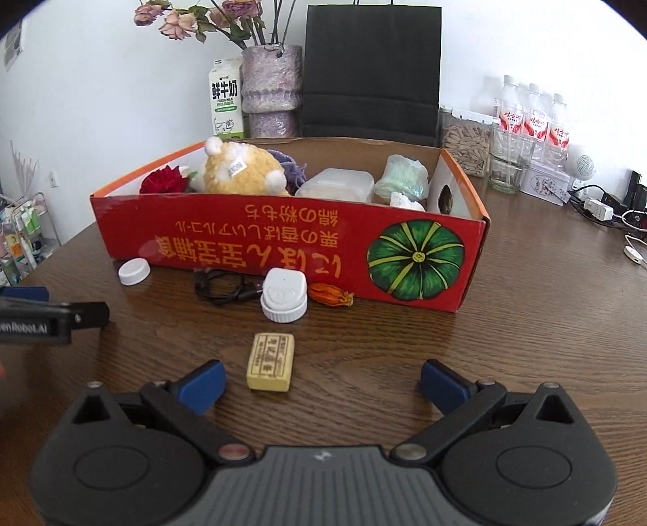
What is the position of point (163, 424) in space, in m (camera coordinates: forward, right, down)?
(0.069, -0.045, 0.037)

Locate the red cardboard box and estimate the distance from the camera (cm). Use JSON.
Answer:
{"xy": [283, 247], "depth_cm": 19.5}

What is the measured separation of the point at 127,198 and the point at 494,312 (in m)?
0.300

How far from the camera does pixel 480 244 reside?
0.529 feet

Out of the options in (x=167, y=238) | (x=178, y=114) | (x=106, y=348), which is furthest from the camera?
(x=178, y=114)

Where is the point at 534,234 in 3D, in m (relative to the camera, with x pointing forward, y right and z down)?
(0.310, 0.268, -0.073)

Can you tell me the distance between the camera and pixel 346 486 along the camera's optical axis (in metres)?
0.046

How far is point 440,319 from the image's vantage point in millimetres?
195

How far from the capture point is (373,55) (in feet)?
1.359

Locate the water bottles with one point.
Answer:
(534, 117)

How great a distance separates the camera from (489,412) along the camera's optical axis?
0.071 metres

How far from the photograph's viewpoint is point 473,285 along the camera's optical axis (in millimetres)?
224

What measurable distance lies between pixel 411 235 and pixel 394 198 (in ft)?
0.487

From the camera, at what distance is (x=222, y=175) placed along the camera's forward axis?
0.583 feet

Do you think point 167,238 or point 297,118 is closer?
point 167,238

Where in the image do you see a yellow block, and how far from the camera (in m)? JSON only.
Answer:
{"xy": [270, 362], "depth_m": 0.151}

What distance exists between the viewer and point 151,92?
640mm

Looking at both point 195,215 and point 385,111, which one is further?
point 385,111

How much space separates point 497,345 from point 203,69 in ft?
2.810

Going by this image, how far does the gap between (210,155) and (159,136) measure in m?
0.794
